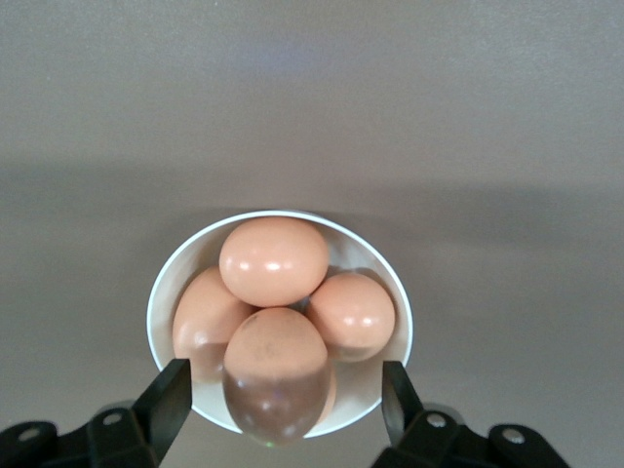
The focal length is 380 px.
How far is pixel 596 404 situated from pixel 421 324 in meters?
0.130

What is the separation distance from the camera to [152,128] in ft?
0.602

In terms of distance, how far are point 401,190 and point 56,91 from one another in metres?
0.174

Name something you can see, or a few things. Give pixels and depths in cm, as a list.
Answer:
- bowl (171, 283): 17.5 cm

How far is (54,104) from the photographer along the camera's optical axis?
18.0 centimetres

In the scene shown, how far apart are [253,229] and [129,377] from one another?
0.479 ft

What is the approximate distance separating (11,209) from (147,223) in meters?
0.072

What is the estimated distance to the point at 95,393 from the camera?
23.7 cm

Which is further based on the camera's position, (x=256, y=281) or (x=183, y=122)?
(x=183, y=122)

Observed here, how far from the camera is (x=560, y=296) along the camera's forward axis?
0.212 meters

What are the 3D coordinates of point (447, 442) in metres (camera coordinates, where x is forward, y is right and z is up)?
(0.099, 0.035, -0.055)

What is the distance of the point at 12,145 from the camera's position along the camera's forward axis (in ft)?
0.613

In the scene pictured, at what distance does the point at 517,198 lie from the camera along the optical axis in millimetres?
193

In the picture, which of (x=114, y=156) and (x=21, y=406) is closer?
(x=114, y=156)

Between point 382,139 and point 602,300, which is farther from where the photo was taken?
point 602,300

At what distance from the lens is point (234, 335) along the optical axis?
0.159 meters

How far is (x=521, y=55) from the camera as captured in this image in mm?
171

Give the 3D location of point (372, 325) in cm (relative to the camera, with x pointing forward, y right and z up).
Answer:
(17.0, 2.6, -4.0)
